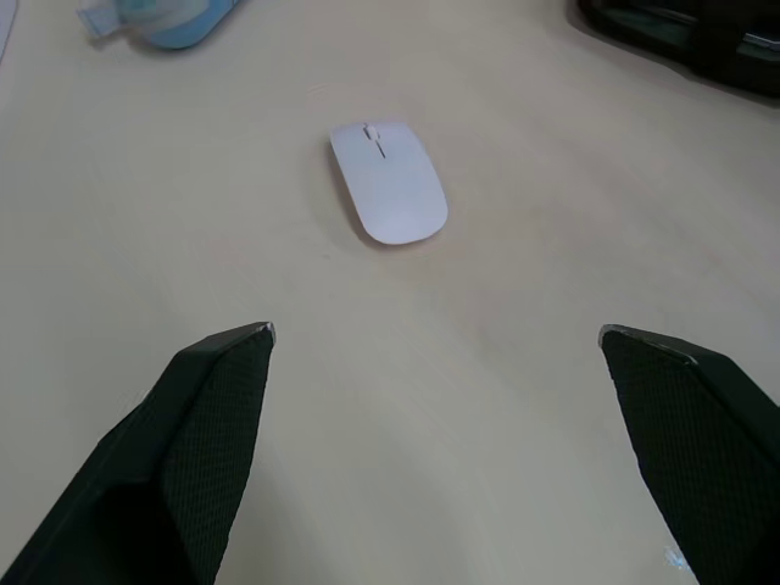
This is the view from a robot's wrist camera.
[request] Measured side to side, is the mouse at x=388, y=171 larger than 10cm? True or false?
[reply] false
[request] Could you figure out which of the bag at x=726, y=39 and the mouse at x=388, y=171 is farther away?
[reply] the bag
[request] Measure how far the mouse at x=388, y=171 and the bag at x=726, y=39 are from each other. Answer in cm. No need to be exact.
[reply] 28cm
